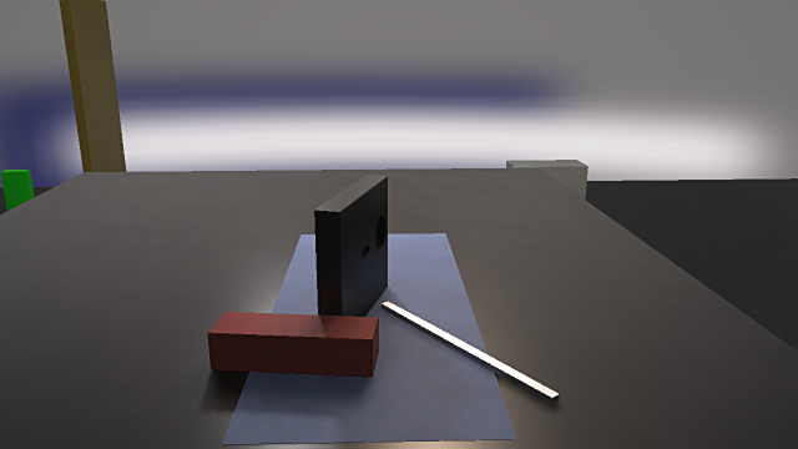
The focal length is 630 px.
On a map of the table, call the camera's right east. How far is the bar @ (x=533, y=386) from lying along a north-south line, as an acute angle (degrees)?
About 38 deg.
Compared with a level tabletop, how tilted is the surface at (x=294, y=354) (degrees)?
About 90 deg.
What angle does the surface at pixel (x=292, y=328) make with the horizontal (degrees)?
About 0 deg.
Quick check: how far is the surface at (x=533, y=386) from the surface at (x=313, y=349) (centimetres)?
About 19 cm.
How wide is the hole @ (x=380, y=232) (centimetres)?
About 4 cm.
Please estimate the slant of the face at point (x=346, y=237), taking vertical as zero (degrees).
About 0 deg.
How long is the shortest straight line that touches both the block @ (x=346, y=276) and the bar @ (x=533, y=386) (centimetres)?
About 1 cm.
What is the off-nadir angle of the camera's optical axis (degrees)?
About 73 deg.
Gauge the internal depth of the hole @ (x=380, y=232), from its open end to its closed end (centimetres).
About 1 cm.
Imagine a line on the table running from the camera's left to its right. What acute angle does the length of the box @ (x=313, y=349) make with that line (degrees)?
About 5 deg.
